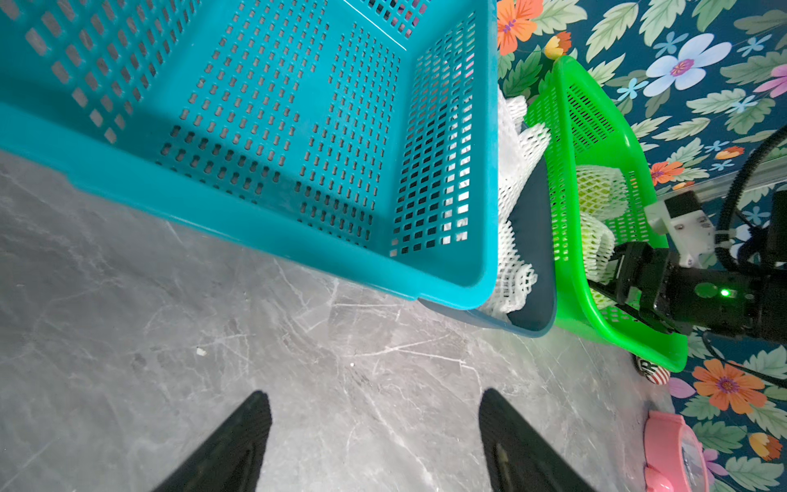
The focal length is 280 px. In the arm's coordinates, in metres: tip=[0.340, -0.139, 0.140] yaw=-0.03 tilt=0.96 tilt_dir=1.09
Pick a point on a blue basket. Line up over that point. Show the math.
Blue basket: at (310, 111)
Spot straight below the gripper: (287, 381)
Offset right in the image ≈ -0.007 m (as if seen from straight overhead; perspective puts the point's pixel right of the landing spot)
Offset up in the image ≈ 0.216 m
Image right, in the arm's axes = (cos(yaw), sin(yaw)) = (cos(-0.03), sin(-0.03)) = (1.000, -0.030)
Image up, in the arm's axes = (-sin(yaw), cos(yaw)) = (0.030, 1.000)
Move = offset right · image right + offset up · image up = -0.007 · (1.000, -0.030) + 0.216 · (0.030, 1.000) = (-0.001, 0.216) m
New position = tip + move = (0.340, -0.139) + (-0.001, 0.216) = (0.339, 0.077) m
Distance to move = √((-0.001)² + 0.216²) = 0.216 m
Lined up before the move (within 0.02 m)? 0.216 ≥ 0.02, so no
